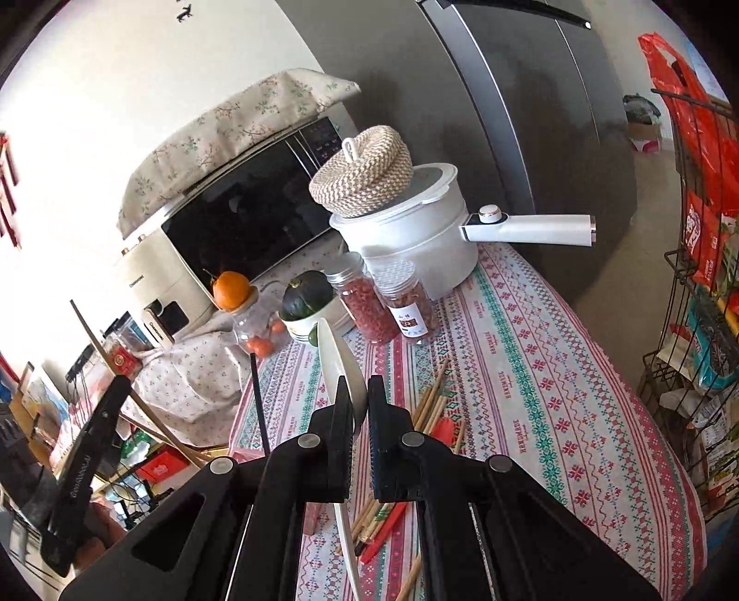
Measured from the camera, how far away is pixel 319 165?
56.0 centimetres

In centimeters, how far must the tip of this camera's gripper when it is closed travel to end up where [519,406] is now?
23.3

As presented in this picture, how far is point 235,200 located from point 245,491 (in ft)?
1.967

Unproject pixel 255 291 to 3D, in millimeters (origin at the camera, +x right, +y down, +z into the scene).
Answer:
(-216, -42, 553)

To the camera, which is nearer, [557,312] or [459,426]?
[459,426]

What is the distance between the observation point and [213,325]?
65.3cm

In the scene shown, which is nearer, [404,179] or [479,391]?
[479,391]

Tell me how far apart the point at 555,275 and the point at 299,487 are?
0.664 meters

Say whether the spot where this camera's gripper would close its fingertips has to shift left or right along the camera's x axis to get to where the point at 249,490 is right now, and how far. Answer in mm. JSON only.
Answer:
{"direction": "left", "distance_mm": 33}

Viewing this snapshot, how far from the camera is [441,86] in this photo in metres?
0.404

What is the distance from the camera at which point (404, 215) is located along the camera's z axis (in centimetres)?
36.7

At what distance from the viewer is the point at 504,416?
27.0 centimetres

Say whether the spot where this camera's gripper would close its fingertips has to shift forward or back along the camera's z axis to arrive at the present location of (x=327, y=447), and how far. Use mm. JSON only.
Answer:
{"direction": "back", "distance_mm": 51}

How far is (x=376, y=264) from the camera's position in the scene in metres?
0.417

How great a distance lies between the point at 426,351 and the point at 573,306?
1.767 ft

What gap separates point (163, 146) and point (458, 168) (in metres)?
0.641

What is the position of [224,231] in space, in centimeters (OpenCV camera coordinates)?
(-29.8, -17.7, 55.0)

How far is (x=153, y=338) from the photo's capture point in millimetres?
630

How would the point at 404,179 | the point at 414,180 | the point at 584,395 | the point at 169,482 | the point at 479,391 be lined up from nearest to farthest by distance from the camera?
the point at 584,395
the point at 479,391
the point at 404,179
the point at 414,180
the point at 169,482

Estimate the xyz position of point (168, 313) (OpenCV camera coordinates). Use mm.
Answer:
(-496, 3, 610)

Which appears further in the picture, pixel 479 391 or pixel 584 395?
pixel 479 391

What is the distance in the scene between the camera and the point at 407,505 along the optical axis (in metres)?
0.244

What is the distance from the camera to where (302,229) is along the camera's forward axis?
62.1cm

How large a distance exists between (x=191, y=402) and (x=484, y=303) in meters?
0.754

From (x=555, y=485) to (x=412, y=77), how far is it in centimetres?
71.2

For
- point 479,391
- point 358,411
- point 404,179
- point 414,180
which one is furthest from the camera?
point 414,180

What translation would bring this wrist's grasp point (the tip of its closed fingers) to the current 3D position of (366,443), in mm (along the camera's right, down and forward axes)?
(5, 128, 202)
